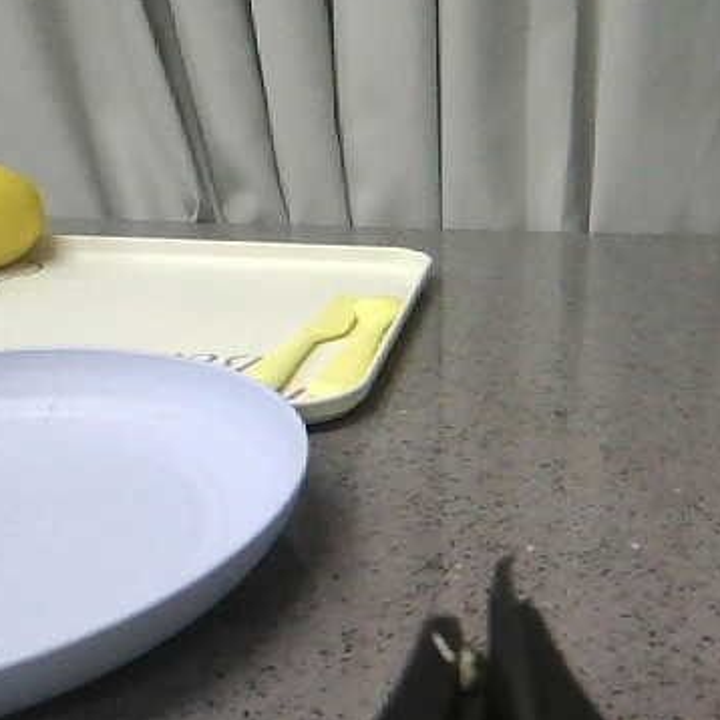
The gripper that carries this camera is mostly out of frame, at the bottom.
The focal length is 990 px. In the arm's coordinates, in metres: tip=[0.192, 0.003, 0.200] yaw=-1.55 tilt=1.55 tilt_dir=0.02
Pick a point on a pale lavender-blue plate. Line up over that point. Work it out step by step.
Pale lavender-blue plate: at (7, 523)
Where the gripper would land: below the picture
Gap right in the picture: about -0.158 m
Gap up in the picture: about 0.198 m
Picture right, in the arm's axes = (cos(yaw), sin(yaw)) = (cos(-1.55), sin(-1.55)) = (0.021, -1.000)
Picture up, in the arm's axes = (-sin(yaw), cos(yaw)) = (1.000, 0.021)
Move = gap right * picture right + gap up * picture up = -0.158 * (0.021, -1.000) + 0.198 * (1.000, 0.021) = (0.195, 0.162) m
New position = tip + move = (0.192, 0.003) + (0.195, 0.162) = (0.387, 0.165) m
Distance to move = sqrt(0.195^2 + 0.162^2) = 0.254 m
Lined up to begin with (within 0.02 m)? 0.254 >= 0.02, so no
